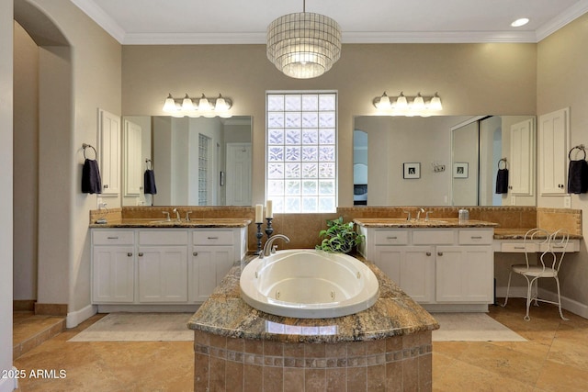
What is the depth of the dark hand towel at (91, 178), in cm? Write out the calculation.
Edge pixels: (89, 159), (91, 194)
Real span ≈ 31.6 cm
Apparent span = √((91 − 89)² + (194 − 159)²) = 35 px
Focal length ≈ 320 px
Depth = focal length × real span / apparent span = 320 × 31.6 / 35 = 288.9 cm
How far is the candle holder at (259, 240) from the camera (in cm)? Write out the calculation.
Edge pixels: (258, 222), (258, 254)
Real span ≈ 30.1 cm
Apparent span = 254 − 222 = 32 px
Depth = focal length × real span / apparent span = 320 × 30.1 / 32 = 301.0 cm
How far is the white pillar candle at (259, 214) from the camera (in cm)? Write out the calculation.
Edge pixels: (259, 203), (259, 223)
Real span ≈ 18.5 cm
Apparent span = 223 − 203 = 20 px
Depth = focal length × real span / apparent span = 320 × 18.5 / 20 = 296.0 cm
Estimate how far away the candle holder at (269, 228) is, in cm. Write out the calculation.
Edge pixels: (268, 217), (269, 237)
Real span ≈ 19.1 cm
Apparent span = √((269 − 268)² + (237 − 217)²) = 20 px
Depth = focal length × real span / apparent span = 320 × 19.1 / 20 = 305.6 cm
